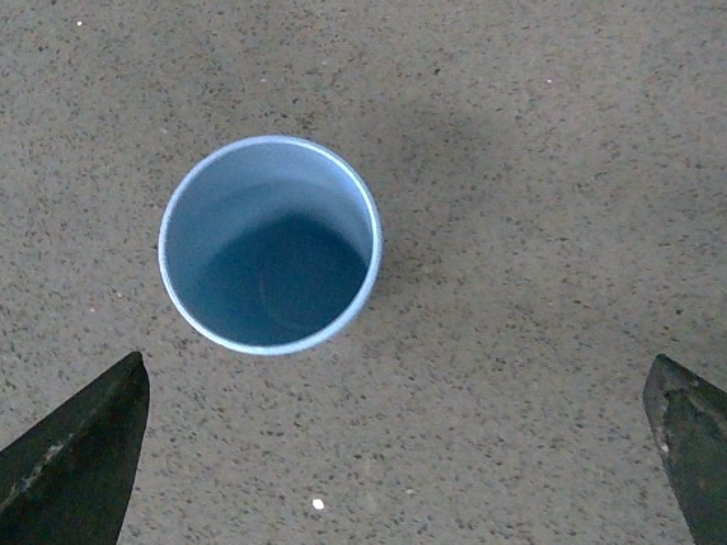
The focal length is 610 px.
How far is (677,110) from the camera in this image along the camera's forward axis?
0.324 metres

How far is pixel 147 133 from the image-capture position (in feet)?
1.081

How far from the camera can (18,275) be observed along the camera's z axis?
312 millimetres

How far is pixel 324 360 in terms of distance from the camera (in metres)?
0.299

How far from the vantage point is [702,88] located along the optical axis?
0.327m

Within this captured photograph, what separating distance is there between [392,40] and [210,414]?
22.6 centimetres

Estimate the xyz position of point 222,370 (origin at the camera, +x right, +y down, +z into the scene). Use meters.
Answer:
(-0.070, 0.049, 0.299)

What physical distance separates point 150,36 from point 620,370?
0.314 metres

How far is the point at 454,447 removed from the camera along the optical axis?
0.947 feet

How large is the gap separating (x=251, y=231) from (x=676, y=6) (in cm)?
27.0

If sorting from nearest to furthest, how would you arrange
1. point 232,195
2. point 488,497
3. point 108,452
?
point 108,452 → point 232,195 → point 488,497

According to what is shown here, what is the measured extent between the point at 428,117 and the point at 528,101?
5.5cm

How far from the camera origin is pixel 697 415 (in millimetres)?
89

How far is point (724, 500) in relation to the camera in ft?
0.280

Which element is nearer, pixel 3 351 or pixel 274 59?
pixel 3 351

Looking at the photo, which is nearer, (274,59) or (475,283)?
(475,283)

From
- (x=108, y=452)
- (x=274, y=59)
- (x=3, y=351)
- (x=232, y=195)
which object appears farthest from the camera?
(x=274, y=59)

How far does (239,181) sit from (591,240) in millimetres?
181

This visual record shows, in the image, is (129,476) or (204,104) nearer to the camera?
(129,476)

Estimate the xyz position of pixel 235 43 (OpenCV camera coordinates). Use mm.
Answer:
(-75, -134, 342)

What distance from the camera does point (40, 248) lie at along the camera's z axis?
31.5 centimetres

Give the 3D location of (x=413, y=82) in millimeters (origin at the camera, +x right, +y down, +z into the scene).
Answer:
(28, -106, 333)

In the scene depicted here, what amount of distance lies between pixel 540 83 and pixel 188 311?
23.2cm
